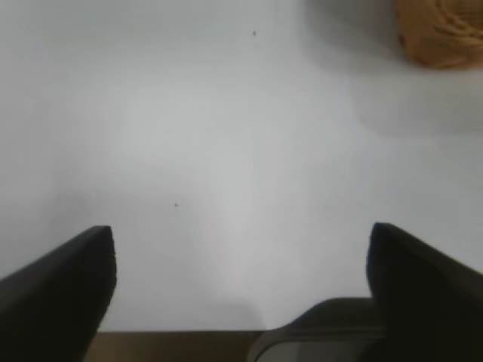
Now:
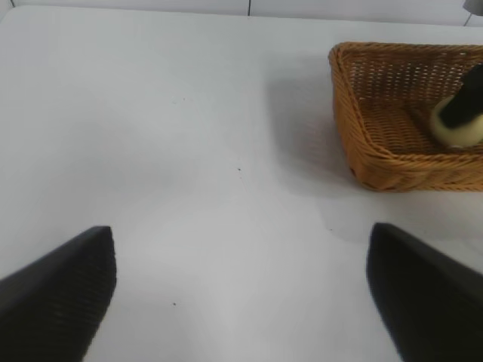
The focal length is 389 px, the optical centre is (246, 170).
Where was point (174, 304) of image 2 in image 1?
[175, 205]
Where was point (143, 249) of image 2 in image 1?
[140, 138]
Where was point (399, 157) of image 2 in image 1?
[477, 34]
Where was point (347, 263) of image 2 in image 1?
[379, 160]
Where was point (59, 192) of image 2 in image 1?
[30, 61]
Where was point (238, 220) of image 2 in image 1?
[253, 104]
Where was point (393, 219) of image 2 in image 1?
[442, 106]
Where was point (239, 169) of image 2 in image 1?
[256, 33]
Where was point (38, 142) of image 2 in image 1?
out of view
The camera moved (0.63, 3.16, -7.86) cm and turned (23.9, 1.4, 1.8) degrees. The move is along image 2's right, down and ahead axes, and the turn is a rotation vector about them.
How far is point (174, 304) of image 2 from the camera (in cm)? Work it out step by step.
Same point in image 1: (175, 205)
Lens distortion: small
Without the rotation = (175, 205) rotated by (-23.9, -1.4, -1.8) degrees = (158, 390)
Disparity in y = 390 - 304 = 86 px
Pixels from centre = 390 - 170 = 220 px
Depth = (focal length × move down - pixels from centre × move ahead) / disparity = (389 × 3.16 - 220 × (-7.86)) / 86 = (1229.24 - (-1729.2)) / 86 = 2958.44 / 86 = 34.4 cm
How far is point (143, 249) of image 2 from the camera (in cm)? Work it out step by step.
Same point in image 1: (140, 138)
Lens distortion: small
Without the rotation = (140, 138) rotated by (-23.9, -1.4, -1.8) degrees = (125, 310)
Disparity in y = 310 - 249 = 61 px
Pixels from centre = 310 - 170 = 140 px
Depth = (focal length × move down - pixels from centre × move ahead) / disparity = (389 × 3.16 - 140 × (-7.86)) / 61 = (1229.24 - (-1100.4)) / 61 = 2329.64 / 61 = 38.2 cm
